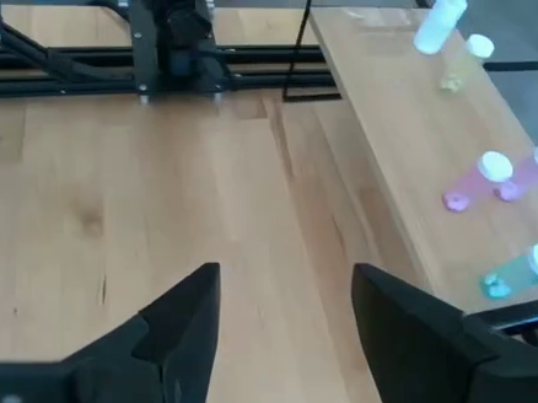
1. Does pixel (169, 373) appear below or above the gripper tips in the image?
below
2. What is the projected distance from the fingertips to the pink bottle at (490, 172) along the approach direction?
219 mm
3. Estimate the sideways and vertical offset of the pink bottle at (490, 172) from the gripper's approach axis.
right: 187 mm, then down: 23 mm
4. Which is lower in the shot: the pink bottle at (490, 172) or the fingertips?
the fingertips
